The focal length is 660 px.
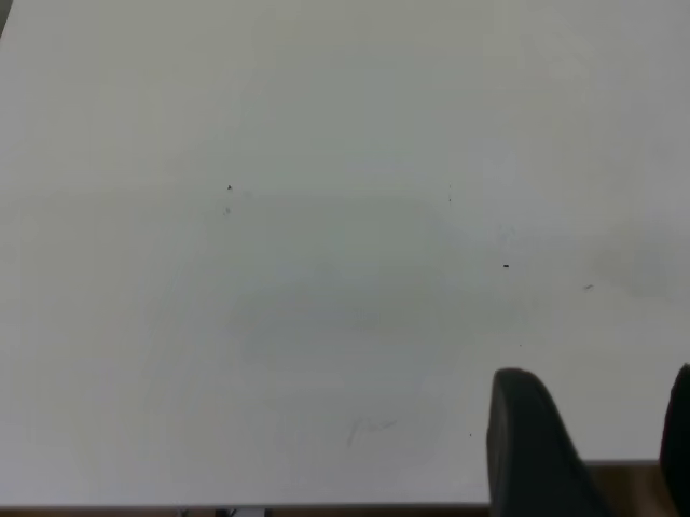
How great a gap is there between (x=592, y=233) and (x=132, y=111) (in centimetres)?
36.9

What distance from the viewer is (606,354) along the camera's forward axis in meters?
0.44

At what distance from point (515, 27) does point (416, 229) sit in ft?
0.72

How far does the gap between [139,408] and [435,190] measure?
25.9 cm

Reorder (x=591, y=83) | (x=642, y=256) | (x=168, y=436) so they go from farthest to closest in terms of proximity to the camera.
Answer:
(x=591, y=83), (x=642, y=256), (x=168, y=436)

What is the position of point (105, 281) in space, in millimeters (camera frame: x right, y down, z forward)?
(-174, 11, 469)

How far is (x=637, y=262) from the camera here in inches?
18.48

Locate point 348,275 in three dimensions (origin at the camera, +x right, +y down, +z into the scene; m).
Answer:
(-0.003, 0.006, 0.469)

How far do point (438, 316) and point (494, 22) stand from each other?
280mm

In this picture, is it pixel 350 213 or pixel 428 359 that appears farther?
pixel 350 213

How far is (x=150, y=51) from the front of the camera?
563 mm

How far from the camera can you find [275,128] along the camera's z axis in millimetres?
527

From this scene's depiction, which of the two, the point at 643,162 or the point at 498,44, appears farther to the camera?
the point at 498,44

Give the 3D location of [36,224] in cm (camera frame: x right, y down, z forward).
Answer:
(-23.2, -3.1, 48.9)

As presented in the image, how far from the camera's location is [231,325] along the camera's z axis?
454 millimetres

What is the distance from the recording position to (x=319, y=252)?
1.567 feet

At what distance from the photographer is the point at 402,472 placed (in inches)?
16.10

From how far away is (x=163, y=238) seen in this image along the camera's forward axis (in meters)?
0.48

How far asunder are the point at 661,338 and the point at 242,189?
0.31 metres

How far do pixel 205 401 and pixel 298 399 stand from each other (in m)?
0.06

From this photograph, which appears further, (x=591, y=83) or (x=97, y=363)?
(x=591, y=83)

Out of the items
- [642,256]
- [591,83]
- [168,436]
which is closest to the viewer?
[168,436]

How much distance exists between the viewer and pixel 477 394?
1.409ft
